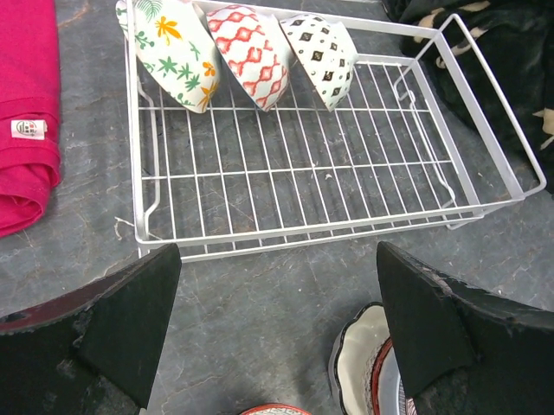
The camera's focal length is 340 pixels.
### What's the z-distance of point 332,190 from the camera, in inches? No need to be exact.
It's about 17 inches away.

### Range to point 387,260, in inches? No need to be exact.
5 inches, roughly.

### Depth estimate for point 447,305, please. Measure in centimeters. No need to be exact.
Its depth is about 9 centimeters.

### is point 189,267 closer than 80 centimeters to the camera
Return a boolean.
true

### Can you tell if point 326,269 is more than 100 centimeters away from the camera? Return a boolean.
false

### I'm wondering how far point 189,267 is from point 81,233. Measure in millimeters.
Straight line: 108 millimeters.

